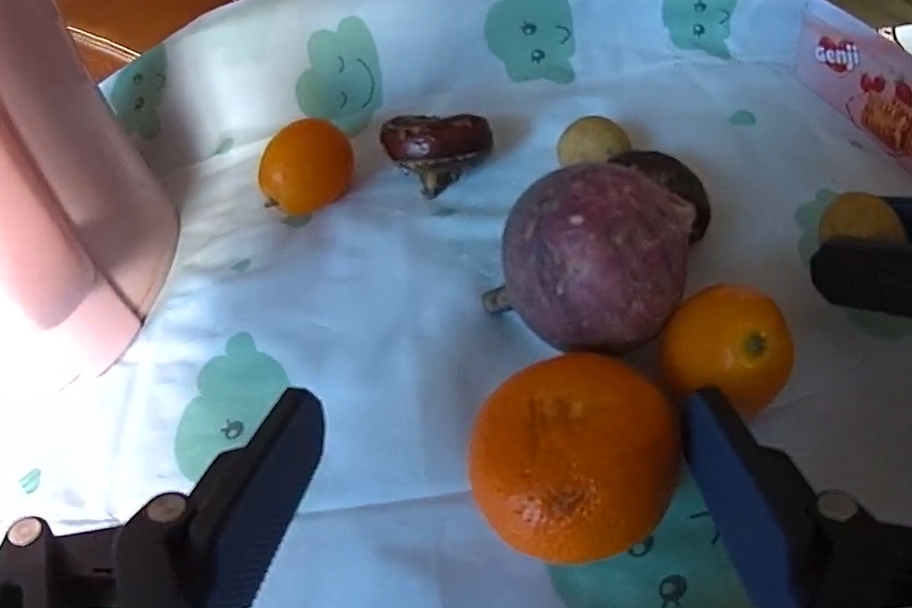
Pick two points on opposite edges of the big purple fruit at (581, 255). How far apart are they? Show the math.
Actual size ≈ 4.6 cm
Endpoints: (502, 237), (685, 279)
Apparent size = √((685 - 502)² + (279 - 237)²) = 188 px
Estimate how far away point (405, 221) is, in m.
0.202
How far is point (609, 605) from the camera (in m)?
0.105
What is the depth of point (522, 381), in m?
0.116
